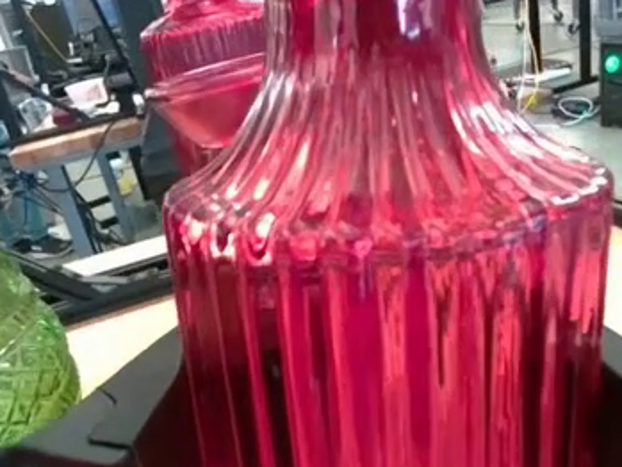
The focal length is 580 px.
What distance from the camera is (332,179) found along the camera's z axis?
0.232 feet

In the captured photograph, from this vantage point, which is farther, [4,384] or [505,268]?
[4,384]

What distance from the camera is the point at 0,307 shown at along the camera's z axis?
0.135 metres

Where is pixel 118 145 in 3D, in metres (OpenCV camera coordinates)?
(-0.593, -0.271, 1.795)

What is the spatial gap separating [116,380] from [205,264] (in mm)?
22

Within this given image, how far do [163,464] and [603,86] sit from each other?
3812mm

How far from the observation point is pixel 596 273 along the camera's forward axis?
0.073 m

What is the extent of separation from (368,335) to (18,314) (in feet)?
0.346

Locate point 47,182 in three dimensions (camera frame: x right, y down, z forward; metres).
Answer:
(-0.821, -0.158, 1.808)

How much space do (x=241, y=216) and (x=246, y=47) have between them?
0.138 meters

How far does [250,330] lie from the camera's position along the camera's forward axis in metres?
0.069

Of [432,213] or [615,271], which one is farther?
[615,271]

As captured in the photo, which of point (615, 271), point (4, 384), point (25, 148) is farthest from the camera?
point (25, 148)

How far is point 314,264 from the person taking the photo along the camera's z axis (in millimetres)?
64

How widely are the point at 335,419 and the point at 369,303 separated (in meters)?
0.016

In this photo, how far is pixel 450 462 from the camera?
70mm

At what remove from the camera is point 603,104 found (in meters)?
3.380

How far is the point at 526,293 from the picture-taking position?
0.067m

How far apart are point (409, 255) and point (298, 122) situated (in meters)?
0.025

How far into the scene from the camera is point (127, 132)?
1791mm

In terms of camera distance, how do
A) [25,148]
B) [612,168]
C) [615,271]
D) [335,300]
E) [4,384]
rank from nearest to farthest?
[335,300]
[4,384]
[615,271]
[25,148]
[612,168]

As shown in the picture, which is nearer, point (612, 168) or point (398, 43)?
point (398, 43)

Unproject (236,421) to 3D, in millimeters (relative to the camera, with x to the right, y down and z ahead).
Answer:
(-10, 25, 75)
